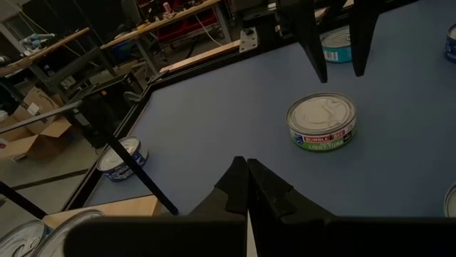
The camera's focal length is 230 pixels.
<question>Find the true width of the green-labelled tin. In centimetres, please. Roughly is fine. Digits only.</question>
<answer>8</answer>
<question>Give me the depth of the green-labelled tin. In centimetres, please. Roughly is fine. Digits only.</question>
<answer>29</answer>
